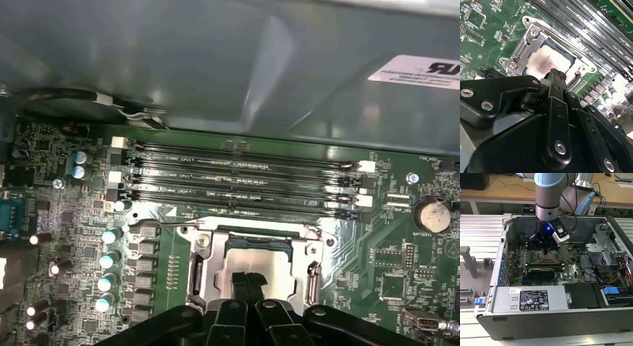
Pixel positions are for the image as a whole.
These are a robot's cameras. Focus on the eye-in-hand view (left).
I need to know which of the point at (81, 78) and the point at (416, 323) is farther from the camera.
The point at (416, 323)
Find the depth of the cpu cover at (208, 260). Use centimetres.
17.5 centimeters
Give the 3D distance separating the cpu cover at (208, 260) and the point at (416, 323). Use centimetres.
13.5 centimeters
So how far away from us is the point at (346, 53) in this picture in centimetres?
7.1 centimeters
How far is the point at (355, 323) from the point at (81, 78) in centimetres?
14.2 centimeters
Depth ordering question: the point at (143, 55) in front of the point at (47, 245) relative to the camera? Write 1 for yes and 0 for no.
1
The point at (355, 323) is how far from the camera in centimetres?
9.9 centimeters
